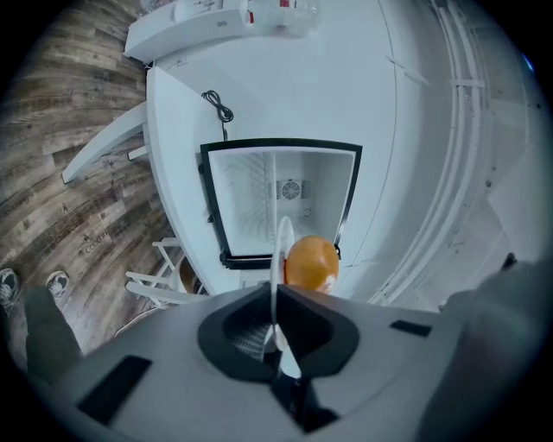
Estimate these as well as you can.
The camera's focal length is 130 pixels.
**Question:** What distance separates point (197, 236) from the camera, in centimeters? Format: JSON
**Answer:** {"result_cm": 32.6}

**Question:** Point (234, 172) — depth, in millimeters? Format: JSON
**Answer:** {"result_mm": 515}

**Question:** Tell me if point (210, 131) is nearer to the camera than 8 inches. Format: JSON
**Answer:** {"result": false}

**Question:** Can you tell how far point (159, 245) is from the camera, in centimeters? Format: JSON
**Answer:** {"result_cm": 81.5}

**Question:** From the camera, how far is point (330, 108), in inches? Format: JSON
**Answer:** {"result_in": 22.8}

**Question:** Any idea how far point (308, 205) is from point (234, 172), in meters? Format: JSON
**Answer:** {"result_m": 0.378}

